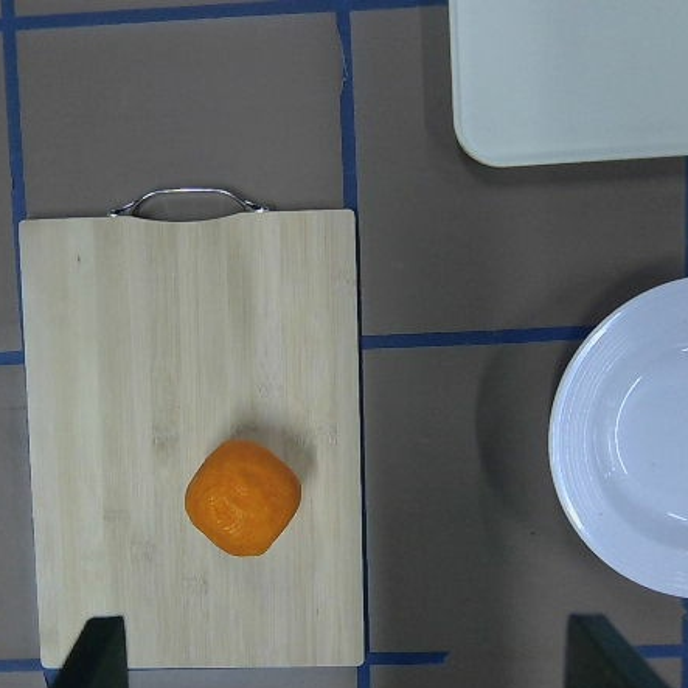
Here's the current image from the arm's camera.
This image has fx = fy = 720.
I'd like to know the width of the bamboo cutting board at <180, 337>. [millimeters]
About 241 millimeters
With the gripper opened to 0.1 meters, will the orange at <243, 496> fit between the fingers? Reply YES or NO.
YES
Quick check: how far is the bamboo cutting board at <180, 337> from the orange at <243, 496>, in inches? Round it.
About 5 inches
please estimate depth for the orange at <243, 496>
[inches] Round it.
About 18 inches
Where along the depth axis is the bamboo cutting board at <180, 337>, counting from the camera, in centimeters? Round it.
About 52 centimeters
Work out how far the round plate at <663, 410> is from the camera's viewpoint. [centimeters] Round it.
About 52 centimeters
